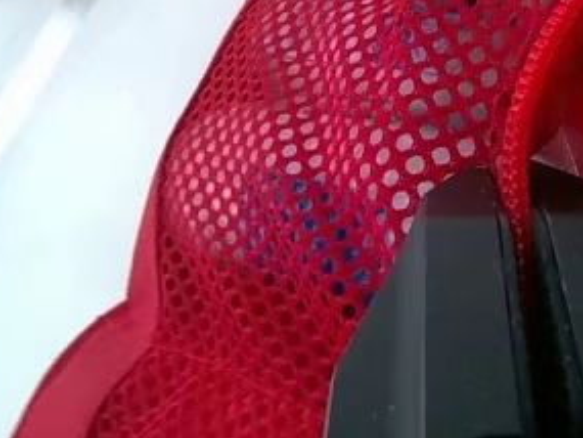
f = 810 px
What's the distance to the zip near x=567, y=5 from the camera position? approx. 9.6 cm
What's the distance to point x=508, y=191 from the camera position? approx. 8.8 cm
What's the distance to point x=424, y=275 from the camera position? approx. 7.0 cm
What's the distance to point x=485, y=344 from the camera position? approx. 6.3 cm
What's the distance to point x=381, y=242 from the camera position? approx. 10.9 cm
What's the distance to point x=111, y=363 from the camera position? approx. 14.9 cm
